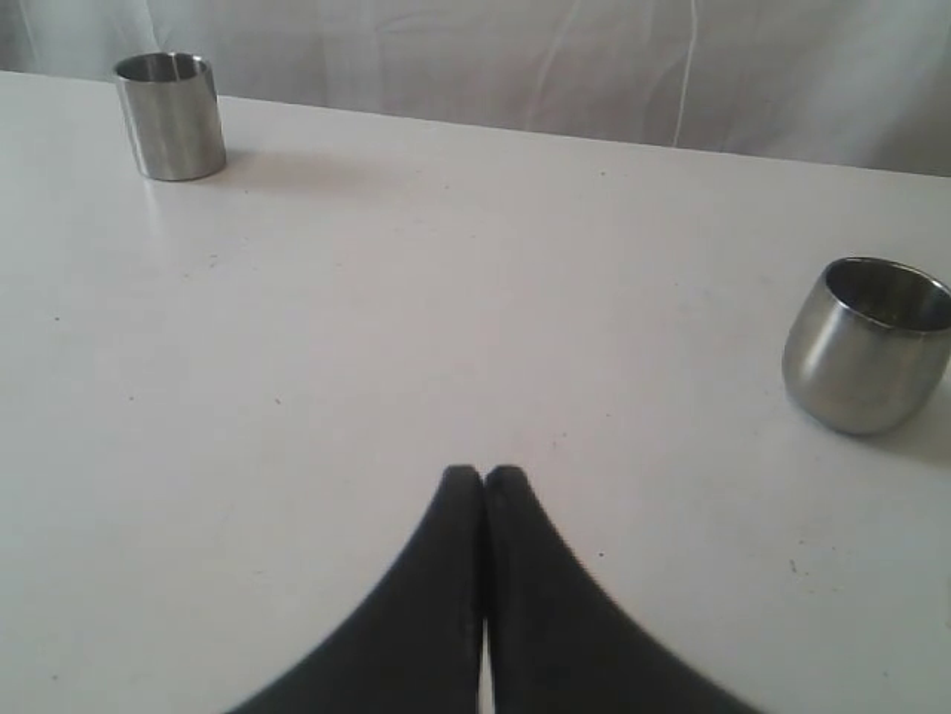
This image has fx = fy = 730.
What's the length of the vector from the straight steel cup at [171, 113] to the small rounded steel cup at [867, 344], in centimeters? 50.2
